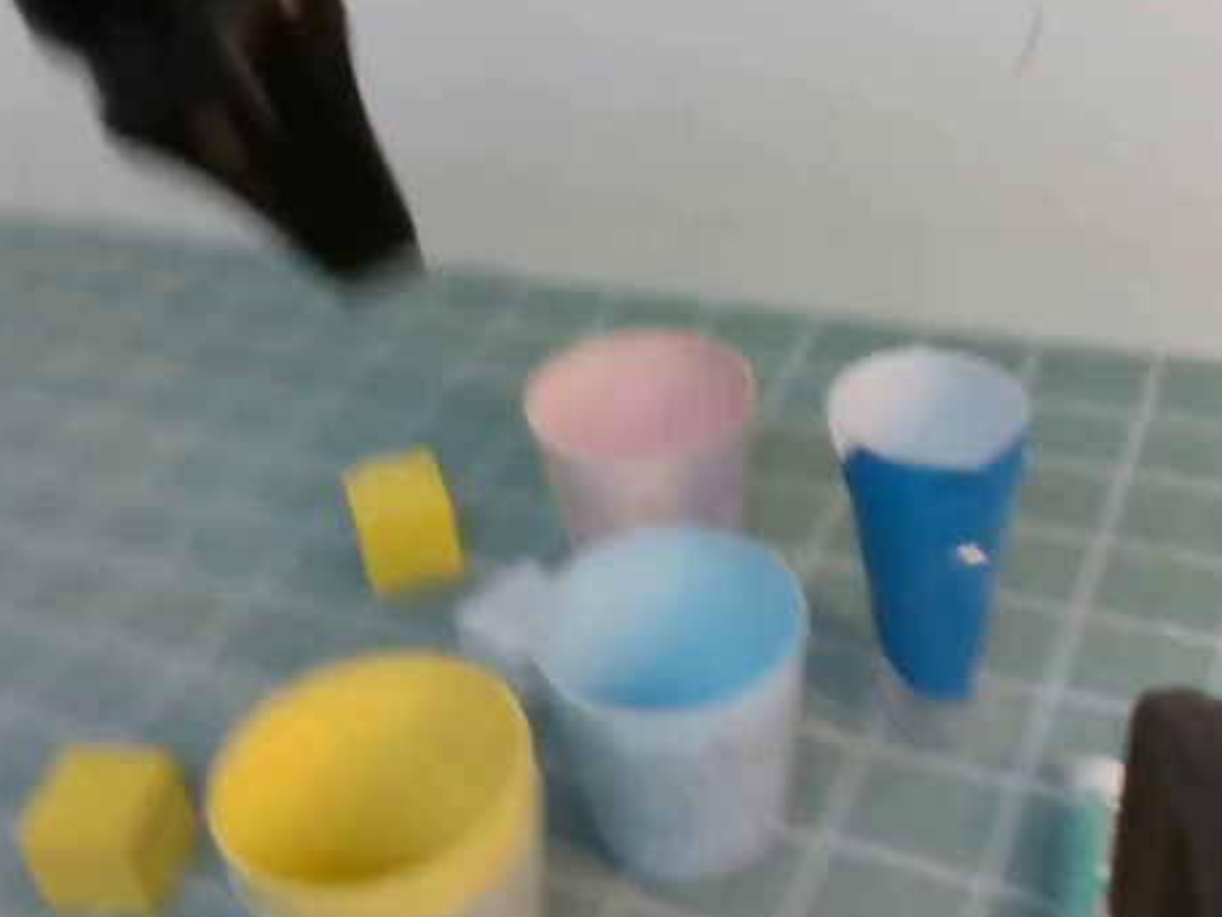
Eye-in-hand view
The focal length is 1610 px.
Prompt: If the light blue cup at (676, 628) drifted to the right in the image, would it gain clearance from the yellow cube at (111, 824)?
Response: Yes.

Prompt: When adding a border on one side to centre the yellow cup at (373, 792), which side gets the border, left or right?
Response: Left.

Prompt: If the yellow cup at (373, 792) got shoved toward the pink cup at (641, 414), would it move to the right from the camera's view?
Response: Yes.

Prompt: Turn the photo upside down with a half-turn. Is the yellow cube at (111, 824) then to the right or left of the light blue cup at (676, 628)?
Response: Right.

